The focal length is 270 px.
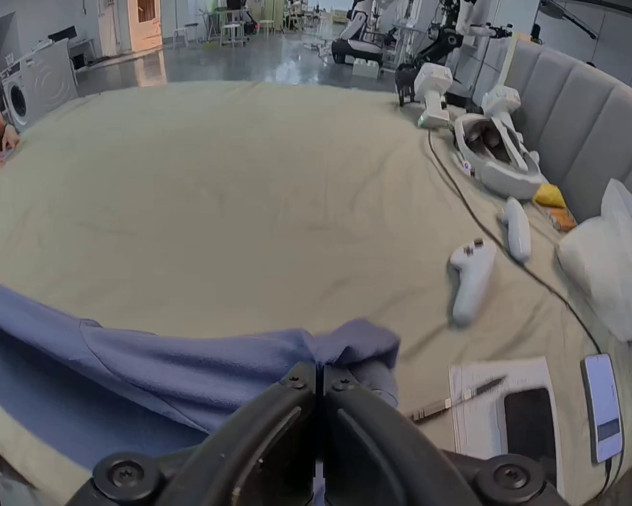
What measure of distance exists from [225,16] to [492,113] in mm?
6329

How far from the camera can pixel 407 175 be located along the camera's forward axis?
487mm

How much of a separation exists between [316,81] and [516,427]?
122.43 inches

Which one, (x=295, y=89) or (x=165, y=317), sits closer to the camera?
(x=165, y=317)

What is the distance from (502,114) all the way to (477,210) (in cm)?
46.3

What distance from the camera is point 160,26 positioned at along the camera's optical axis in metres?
4.214

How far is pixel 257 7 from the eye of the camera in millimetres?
4345

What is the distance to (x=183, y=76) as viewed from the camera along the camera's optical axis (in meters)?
2.751

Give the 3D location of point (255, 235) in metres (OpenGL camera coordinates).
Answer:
(-0.081, 0.023, -0.358)

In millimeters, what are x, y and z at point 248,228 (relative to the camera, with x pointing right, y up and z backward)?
(-92, 33, -365)

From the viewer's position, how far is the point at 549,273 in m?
0.352

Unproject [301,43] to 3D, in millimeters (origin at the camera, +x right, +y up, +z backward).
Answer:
(-312, 3940, -4195)

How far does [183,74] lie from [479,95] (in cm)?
365.4

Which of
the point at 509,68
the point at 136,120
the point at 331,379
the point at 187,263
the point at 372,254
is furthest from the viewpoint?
the point at 509,68

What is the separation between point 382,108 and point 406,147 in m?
0.251

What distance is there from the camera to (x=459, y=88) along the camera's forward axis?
1974mm

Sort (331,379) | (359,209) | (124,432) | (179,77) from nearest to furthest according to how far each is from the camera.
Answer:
(331,379), (124,432), (359,209), (179,77)

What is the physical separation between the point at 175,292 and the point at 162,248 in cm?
7.7

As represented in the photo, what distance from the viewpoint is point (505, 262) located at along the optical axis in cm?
36.2

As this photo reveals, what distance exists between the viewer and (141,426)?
173mm

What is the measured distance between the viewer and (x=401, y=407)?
22.9 centimetres

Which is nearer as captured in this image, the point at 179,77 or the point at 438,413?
the point at 438,413

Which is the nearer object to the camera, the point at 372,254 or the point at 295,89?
the point at 372,254
